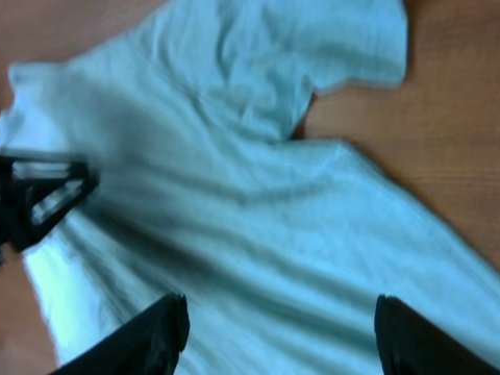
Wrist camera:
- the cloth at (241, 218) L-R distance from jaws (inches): left: 1.3
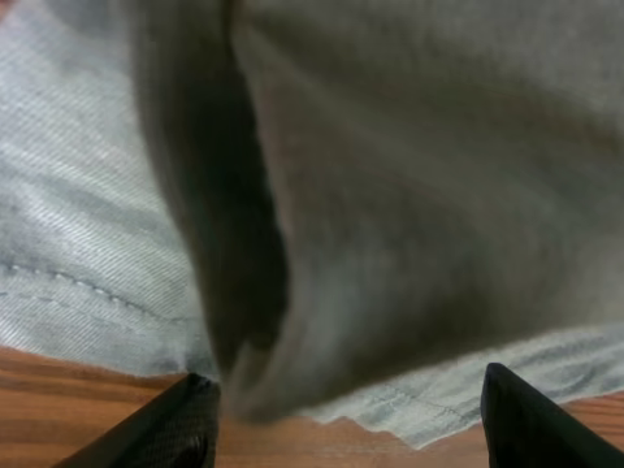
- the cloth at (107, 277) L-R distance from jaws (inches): left: 1.7
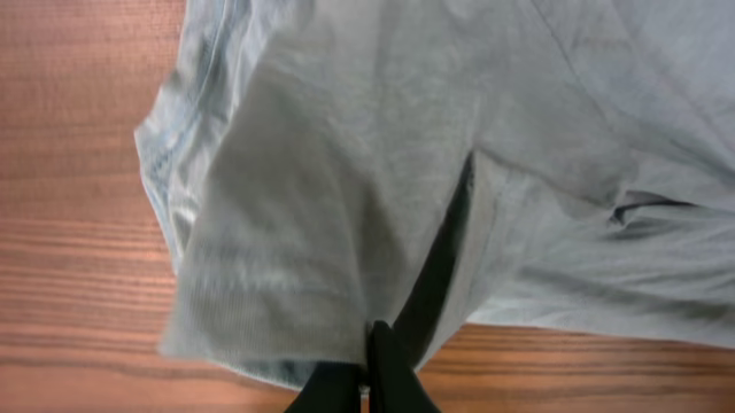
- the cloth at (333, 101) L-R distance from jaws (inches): left: 0.7
